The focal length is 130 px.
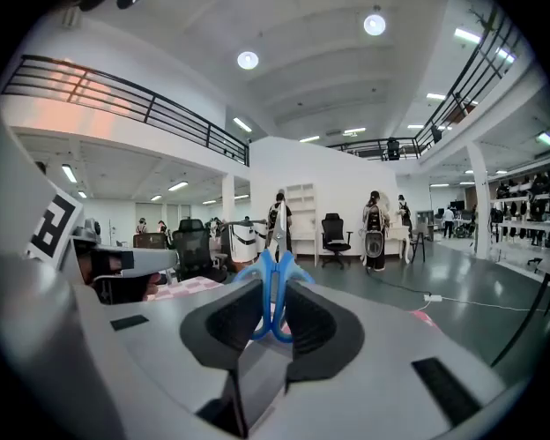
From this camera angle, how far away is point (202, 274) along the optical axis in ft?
5.008

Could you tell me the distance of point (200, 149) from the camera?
257.7cm

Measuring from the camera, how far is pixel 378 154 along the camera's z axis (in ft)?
10.994

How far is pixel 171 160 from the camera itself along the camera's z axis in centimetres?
220.6

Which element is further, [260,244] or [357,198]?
[260,244]

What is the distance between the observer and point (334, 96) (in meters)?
3.505

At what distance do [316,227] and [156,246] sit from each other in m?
3.053

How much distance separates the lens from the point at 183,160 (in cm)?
234.6

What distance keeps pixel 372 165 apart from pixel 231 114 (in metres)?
4.627

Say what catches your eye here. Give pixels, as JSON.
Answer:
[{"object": "scissors", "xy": [276, 285]}]

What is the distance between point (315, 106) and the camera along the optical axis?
4.097m

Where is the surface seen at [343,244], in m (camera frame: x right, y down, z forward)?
(1.394, 0.510, 2.548)

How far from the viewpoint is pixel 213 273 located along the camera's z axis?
158.1cm

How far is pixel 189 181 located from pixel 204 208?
2236 millimetres

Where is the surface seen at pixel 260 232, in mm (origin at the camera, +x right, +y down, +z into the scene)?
(-359, 305, 3283)

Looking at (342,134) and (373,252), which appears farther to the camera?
(342,134)

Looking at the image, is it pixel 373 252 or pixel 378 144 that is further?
pixel 378 144

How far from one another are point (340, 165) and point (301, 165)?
936 millimetres
